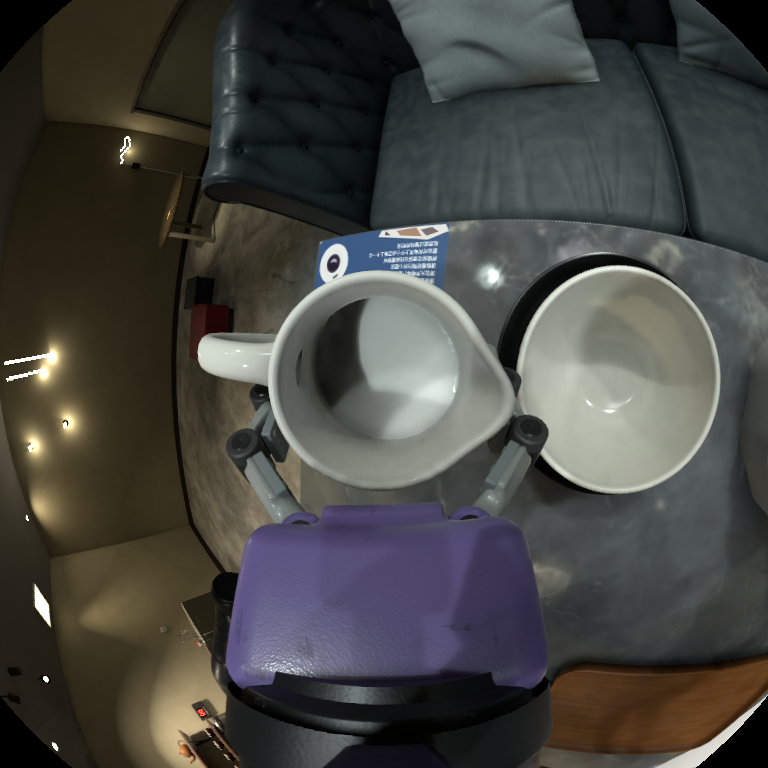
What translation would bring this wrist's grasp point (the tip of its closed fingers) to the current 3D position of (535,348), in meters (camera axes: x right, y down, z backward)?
(0.078, -0.011, -0.009)

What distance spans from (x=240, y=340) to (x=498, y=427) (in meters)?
0.110

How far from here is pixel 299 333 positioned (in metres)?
0.083

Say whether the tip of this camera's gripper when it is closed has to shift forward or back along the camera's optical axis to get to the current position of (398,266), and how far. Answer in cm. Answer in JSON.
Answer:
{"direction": "forward", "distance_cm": 12.9}

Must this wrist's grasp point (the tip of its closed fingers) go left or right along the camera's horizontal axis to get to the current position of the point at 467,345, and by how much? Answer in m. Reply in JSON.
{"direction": "right", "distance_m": 0.024}

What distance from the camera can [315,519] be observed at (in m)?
0.069

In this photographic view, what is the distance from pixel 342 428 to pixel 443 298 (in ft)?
0.229

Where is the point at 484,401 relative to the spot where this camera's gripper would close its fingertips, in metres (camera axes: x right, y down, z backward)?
(0.030, 0.012, 0.043)

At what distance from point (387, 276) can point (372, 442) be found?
0.216 ft

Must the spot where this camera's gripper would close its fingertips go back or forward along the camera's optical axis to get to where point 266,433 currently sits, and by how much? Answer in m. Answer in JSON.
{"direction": "back", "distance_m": 0.037}

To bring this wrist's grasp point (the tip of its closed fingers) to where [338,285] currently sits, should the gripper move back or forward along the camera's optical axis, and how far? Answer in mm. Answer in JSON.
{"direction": "back", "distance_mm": 57}

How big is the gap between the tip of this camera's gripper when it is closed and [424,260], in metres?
0.155

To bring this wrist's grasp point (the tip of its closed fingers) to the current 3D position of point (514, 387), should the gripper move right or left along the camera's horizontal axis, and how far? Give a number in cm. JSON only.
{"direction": "right", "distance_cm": 4.8}

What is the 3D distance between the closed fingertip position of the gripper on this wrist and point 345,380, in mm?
20

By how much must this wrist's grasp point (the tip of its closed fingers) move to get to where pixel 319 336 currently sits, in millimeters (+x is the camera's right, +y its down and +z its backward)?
(-32, -16, -12)

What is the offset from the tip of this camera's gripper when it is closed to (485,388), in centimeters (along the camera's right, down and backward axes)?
(3.0, 0.8, 4.4)

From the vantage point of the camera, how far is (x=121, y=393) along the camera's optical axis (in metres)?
2.803

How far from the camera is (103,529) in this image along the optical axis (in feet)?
8.430

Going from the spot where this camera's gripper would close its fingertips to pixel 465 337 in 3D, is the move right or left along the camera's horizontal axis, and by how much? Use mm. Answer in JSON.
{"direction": "right", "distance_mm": 22}

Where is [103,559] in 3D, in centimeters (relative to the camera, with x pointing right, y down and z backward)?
(-398.2, 249.2, -233.5)
